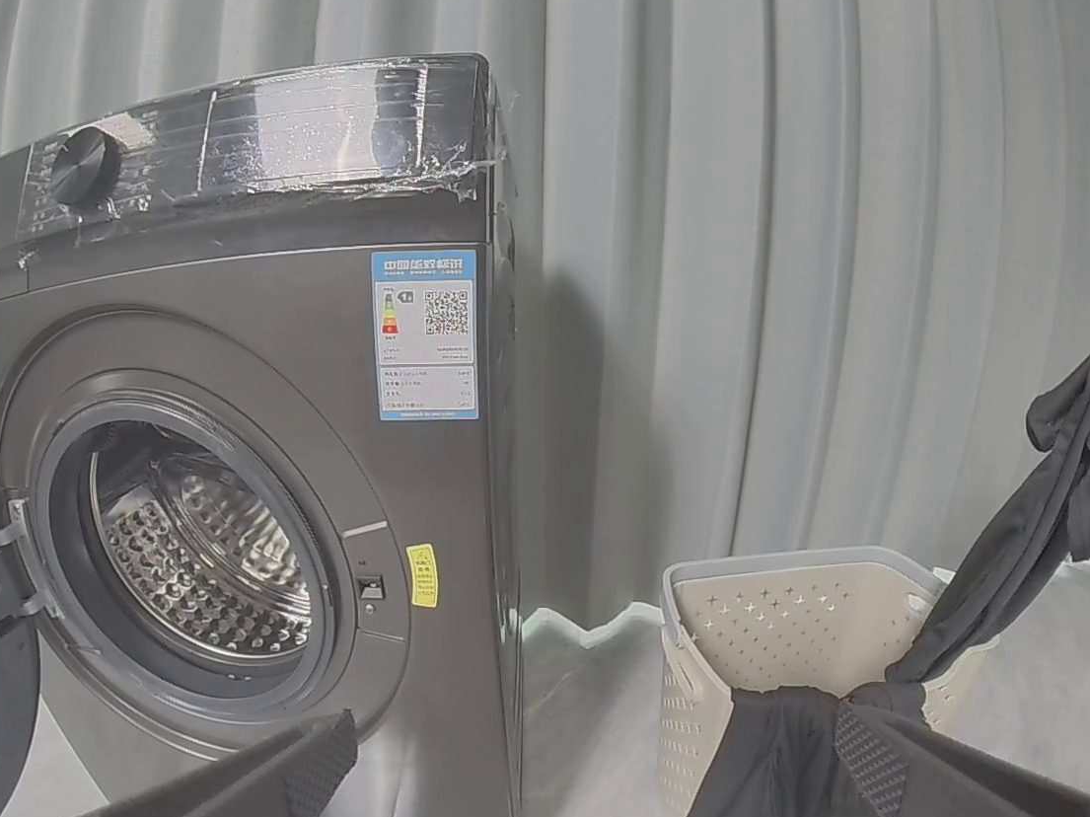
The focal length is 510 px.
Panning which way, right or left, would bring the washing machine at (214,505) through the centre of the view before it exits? Left
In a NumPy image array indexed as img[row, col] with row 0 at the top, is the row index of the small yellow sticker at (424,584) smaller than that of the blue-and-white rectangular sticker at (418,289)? No
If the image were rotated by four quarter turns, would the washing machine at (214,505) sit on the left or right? Left
